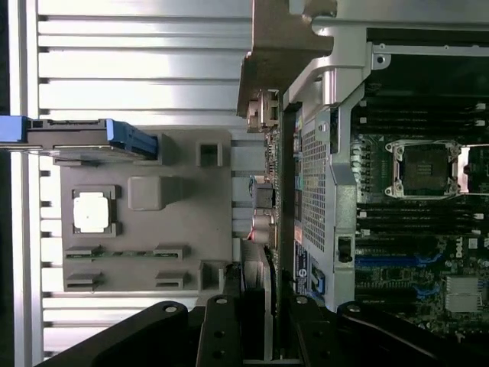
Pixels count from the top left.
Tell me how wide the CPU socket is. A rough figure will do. ~8 cm.
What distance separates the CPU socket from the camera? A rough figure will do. ~38 cm.
